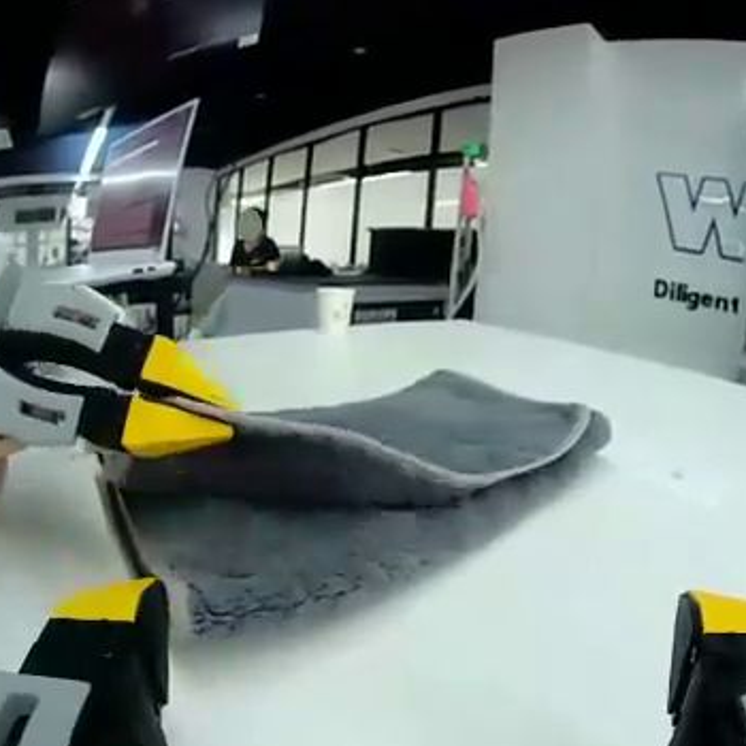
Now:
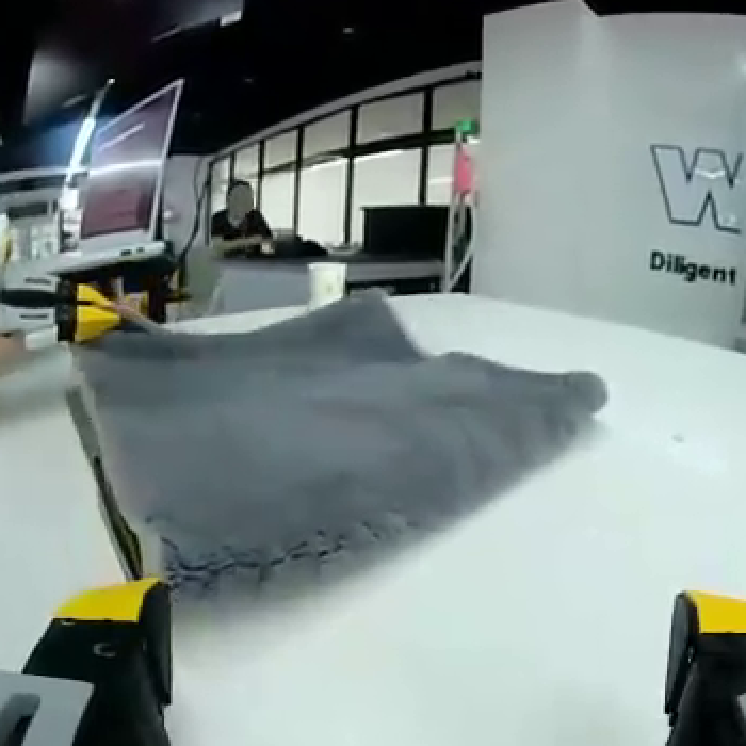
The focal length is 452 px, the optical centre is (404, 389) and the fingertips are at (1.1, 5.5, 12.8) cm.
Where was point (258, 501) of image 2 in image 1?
[277, 539]
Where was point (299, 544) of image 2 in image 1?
[320, 586]
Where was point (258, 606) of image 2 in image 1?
[277, 640]
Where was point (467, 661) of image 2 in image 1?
[474, 693]
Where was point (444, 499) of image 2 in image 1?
[454, 536]
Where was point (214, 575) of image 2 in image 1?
[240, 620]
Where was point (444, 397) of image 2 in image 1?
[451, 428]
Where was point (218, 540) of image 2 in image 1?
[241, 583]
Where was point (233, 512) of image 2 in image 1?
[254, 552]
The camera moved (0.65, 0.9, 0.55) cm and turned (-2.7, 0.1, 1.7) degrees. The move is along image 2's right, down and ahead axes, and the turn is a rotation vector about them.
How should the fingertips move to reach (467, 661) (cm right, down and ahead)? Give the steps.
Match in image 1: (474, 693)
Lens distortion: too large to triangulate
Depth: about 13.4 cm
Right of the camera: about 2.2 cm
Down from the camera: about 9.4 cm
Offset = (right, down, depth) - fingertips = (2.2, 9.4, 13.4) - (1.1, 5.5, 12.8) = (1.1, 3.9, 0.6) cm
Between the fingers? no
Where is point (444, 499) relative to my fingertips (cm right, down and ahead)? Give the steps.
Match in image 1: (454, 536)
Lens distortion: too large to triangulate
Depth: about 22.5 cm
Right of the camera = (x - centre x) * depth / focal length = (444 - 404) * 22.5 / 452 = 2.0 cm
Down from the camera = (y - centre y) * depth / focal length = (499 - 389) * 22.5 / 452 = 5.5 cm
Offset = (right, down, depth) - fingertips = (2.0, 5.5, 22.5) - (1.1, 5.5, 12.8) = (0.9, 0.0, 9.7) cm
Between the fingers? no
